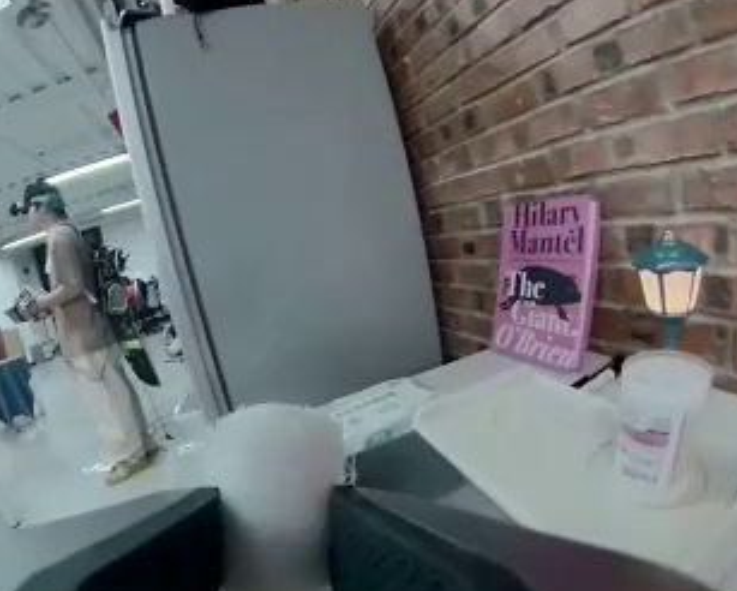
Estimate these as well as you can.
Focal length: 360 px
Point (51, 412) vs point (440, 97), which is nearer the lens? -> Point (440, 97).
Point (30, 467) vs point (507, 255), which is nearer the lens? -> Point (507, 255).
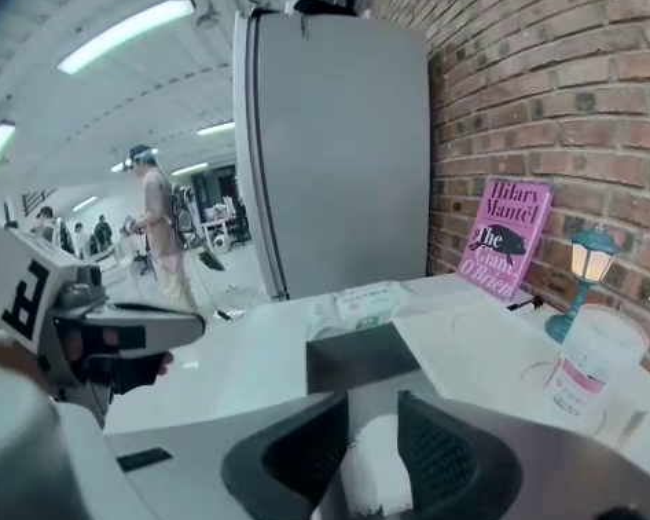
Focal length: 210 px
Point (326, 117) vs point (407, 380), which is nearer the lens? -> Point (407, 380).
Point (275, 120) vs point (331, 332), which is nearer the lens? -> Point (331, 332).
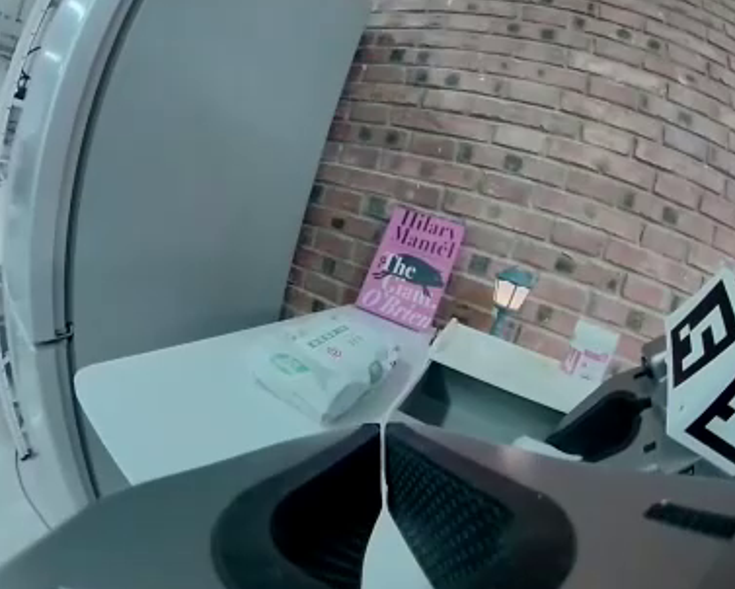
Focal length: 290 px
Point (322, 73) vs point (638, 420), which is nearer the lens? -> Point (638, 420).
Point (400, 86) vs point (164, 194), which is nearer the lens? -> Point (164, 194).
